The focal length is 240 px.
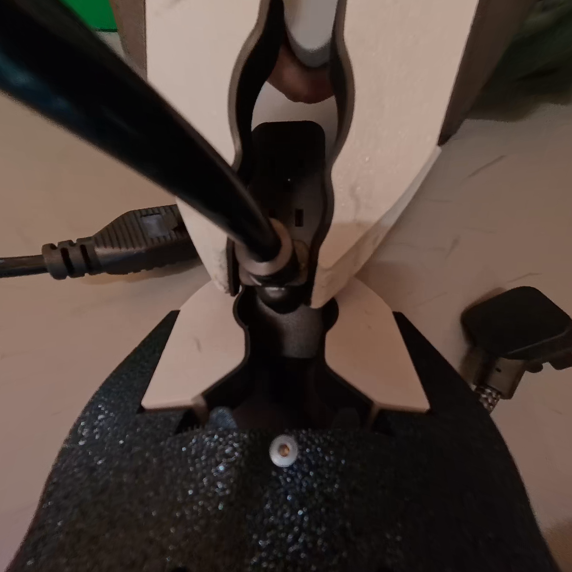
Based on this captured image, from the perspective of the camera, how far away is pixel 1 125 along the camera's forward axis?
0.169 m

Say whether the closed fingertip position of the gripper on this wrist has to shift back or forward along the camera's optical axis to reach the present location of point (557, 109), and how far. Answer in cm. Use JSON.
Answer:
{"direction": "forward", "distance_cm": 2.5}

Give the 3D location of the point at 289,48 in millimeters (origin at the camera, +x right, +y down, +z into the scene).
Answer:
(1, -89, 90)

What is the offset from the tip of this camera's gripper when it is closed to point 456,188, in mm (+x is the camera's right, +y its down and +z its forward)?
(112, -53, 13)

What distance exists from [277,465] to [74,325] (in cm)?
15.4

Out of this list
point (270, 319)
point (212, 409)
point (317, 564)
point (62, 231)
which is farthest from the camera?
point (62, 231)

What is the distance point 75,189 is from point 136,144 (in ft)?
0.614

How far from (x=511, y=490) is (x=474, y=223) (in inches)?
5.95

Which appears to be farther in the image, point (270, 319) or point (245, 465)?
point (270, 319)

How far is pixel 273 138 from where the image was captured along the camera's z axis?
0.123 metres

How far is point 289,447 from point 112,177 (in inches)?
7.58

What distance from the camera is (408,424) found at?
0.057 meters

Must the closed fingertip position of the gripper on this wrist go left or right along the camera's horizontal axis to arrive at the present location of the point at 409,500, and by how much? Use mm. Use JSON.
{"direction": "right", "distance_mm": 22}

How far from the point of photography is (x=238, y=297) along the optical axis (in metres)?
0.098

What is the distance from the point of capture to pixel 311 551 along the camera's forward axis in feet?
0.123

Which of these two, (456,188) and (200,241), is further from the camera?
(456,188)

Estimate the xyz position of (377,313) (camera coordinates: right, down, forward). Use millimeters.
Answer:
(35, 10, 91)

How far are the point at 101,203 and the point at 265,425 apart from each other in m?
0.171

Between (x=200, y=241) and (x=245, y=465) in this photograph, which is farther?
(x=200, y=241)

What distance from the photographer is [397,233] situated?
0.494ft

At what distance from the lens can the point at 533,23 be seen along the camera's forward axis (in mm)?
108

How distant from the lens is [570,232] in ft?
0.490

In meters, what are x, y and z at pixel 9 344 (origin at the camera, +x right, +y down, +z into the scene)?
(-0.159, 0.034, 0.138)

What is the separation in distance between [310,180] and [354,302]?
0.066 metres

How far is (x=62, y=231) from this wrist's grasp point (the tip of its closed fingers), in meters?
0.144

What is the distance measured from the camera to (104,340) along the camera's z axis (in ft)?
0.454

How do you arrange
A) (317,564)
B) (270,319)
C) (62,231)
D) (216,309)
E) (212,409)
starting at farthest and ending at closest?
(62,231)
(270,319)
(216,309)
(212,409)
(317,564)
